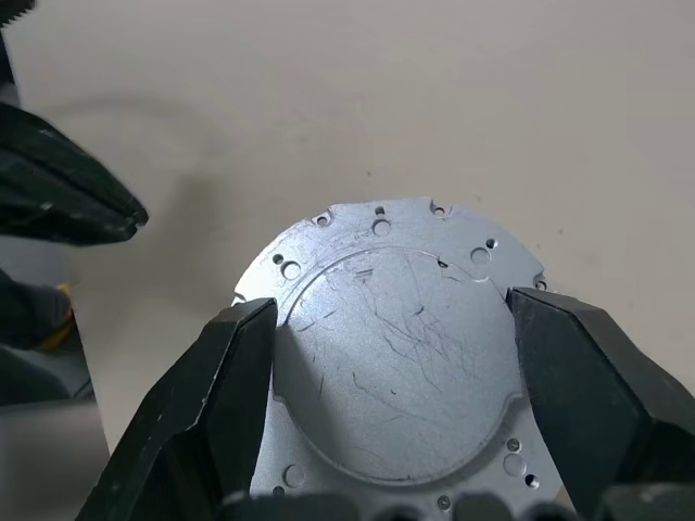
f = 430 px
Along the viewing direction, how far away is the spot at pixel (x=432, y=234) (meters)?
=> About 0.105 m.
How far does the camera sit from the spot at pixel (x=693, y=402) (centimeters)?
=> About 6.1 cm.
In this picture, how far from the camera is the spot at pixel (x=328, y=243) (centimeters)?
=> About 10.7 cm.
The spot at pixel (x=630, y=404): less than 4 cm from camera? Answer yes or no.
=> No.
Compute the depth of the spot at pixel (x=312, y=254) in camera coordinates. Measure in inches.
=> About 4.2 in.
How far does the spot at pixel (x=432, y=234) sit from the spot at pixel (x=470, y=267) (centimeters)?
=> About 1.2 cm.
